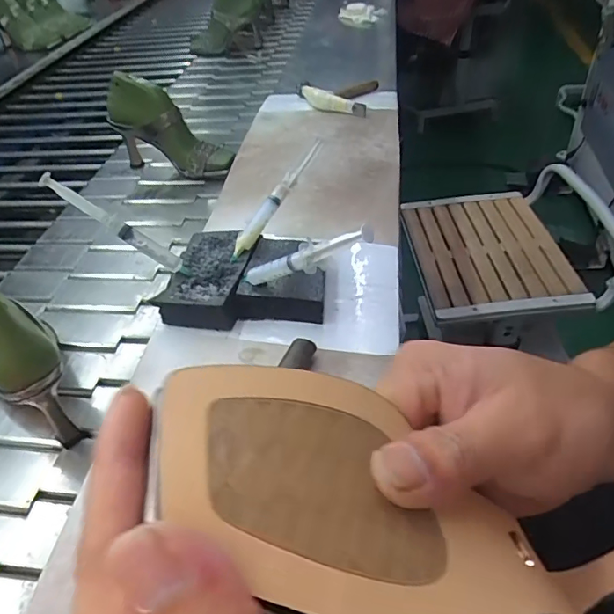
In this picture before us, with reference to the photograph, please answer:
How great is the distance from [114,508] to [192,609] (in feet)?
0.115

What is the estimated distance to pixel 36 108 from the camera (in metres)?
1.248

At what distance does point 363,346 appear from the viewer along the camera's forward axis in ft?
1.565

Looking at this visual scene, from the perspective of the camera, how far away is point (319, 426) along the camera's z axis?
0.171 m

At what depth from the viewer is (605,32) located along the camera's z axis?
1.466 metres

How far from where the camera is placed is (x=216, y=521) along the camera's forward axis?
5.37 inches

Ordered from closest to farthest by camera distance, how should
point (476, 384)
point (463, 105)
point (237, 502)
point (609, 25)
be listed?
point (237, 502), point (476, 384), point (609, 25), point (463, 105)

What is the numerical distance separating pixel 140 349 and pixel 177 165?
0.416 meters

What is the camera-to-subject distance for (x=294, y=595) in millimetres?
133

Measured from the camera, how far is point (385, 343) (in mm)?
477

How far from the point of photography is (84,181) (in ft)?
2.979

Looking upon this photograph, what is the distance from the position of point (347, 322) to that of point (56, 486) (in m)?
0.313

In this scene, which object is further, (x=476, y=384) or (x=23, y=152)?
(x=23, y=152)

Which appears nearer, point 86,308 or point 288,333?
point 288,333

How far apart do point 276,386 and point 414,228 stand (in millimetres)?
941

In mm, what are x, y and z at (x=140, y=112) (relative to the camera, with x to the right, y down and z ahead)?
(-276, -323, 828)

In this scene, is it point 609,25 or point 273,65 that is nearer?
point 273,65

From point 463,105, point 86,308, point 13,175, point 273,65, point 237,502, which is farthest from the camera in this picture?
point 463,105

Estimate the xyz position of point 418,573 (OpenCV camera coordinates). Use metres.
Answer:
(0.034, 0.082, 0.153)

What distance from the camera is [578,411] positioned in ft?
0.618

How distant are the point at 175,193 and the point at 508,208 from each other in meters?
0.709

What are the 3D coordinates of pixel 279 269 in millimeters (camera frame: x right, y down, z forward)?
(-26, -35, 466)

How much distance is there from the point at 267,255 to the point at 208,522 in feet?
1.383
